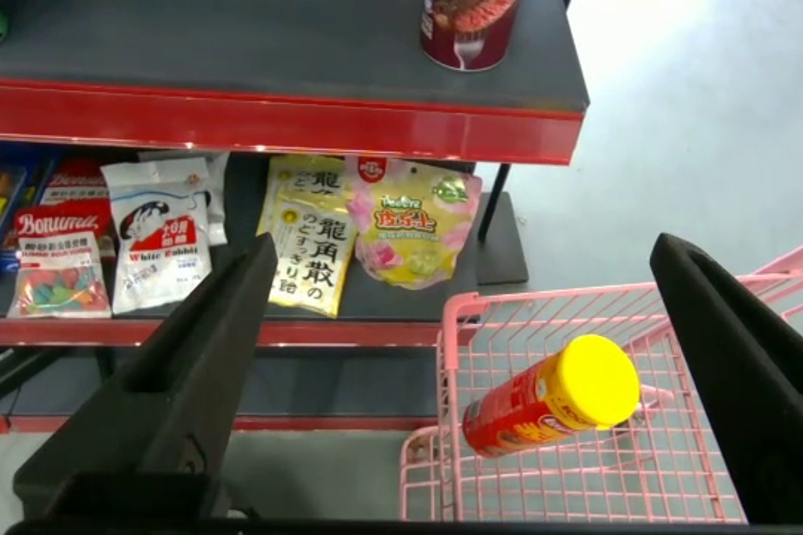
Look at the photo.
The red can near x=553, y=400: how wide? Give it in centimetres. It measures about 6.3 centimetres.
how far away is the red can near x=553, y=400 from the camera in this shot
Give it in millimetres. Somewhere near 376 millimetres.
